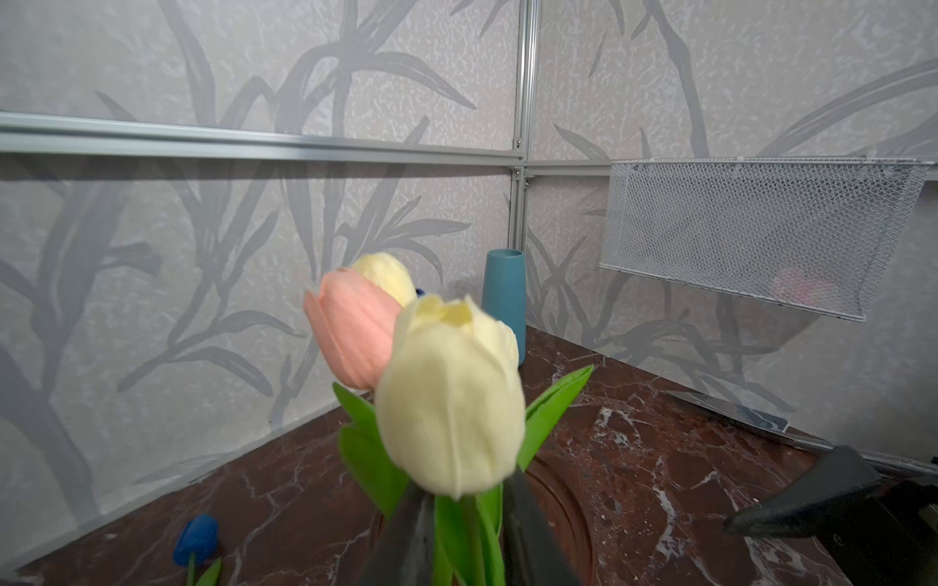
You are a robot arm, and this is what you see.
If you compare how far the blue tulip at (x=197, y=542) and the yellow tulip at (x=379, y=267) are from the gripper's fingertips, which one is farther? blue tulip
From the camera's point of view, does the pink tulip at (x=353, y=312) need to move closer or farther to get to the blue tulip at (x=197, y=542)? farther
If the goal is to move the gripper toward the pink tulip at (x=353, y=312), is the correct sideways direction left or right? left
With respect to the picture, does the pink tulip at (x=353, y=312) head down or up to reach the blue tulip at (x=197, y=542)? down
